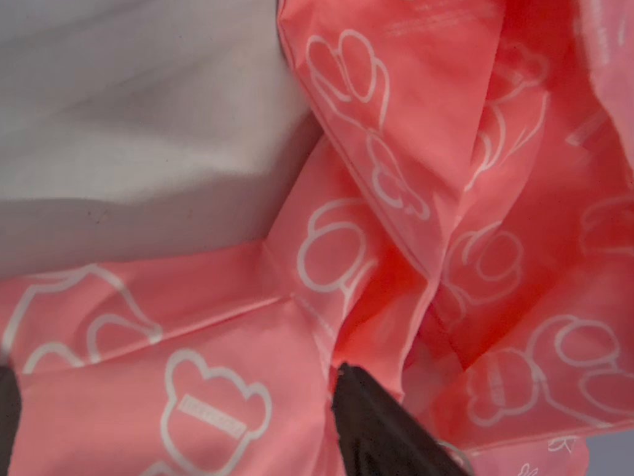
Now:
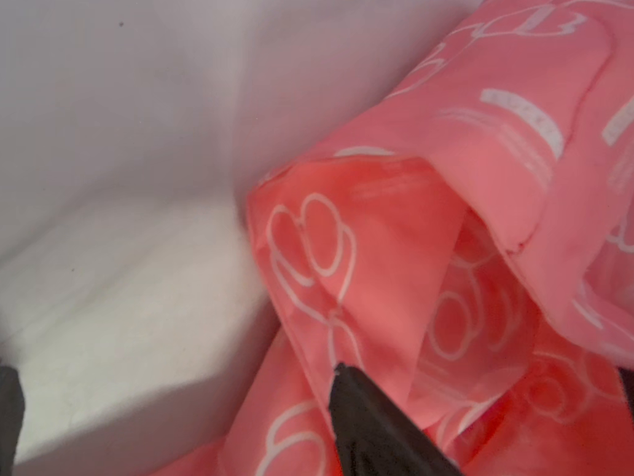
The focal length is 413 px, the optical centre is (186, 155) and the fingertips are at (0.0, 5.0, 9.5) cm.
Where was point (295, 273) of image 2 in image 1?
[334, 89]
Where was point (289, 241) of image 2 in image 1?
[326, 66]
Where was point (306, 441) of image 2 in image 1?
[346, 230]
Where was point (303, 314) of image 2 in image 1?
[343, 121]
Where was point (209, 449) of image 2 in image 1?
[254, 244]
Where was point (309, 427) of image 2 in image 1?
[349, 219]
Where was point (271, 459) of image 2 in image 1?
[312, 240]
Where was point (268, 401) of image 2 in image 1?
[310, 194]
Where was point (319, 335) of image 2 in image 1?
[359, 137]
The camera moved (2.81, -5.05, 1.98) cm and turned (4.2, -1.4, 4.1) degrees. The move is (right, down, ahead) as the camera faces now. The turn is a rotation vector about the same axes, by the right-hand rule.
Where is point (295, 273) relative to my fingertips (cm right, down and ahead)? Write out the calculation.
In image 1: (334, 89)
Lens distortion: small
Without the rotation = (334, 89) rotated by (-4.2, 1.4, -4.1) degrees = (340, 109)
Shift in y = 109 − 273 = -164 px
Pixels from centre = 109 − 155 = -46 px
Depth = (focal length × move down − pixels from centre × move ahead) / shift = (413 × (-5.05) − (-46) × 1.98) / (-164) = (-2085.65 − (-91.08)) / (-164) = -1994.57 / (-164) = 12.2 cm
Right of the camera ≈ 3.2 cm
Down from the camera ≈ 3.2 cm
Offset = (right, down, depth) − fingertips = (3.2, 3.2, 12.2) − (0.0, 5.0, 9.5) = (3.2, -1.8, 2.7) cm
Between the fingers? no
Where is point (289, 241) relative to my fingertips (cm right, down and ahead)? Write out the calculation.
In image 1: (326, 66)
Lens distortion: small
Without the rotation = (326, 66) rotated by (-4.2, 1.4, -4.1) degrees = (330, 87)
Shift in y = 87 − 241 = -154 px
Pixels from centre = 87 − 155 = -68 px
Depth = (focal length × move down − pixels from centre × move ahead) / shift = (413 × (-5.05) − (-68) × 1.98) / (-154) = (-2085.65 − (-134.64)) / (-154) = -1951.01 / (-154) = 12.7 cm
Right of the camera ≈ 3.1 cm
Down from the camera ≈ 2.5 cm
Offset = (right, down, depth) − fingertips = (3.1, 2.5, 12.7) − (0.0, 5.0, 9.5) = (3.1, -2.5, 3.2) cm
Between the fingers? no
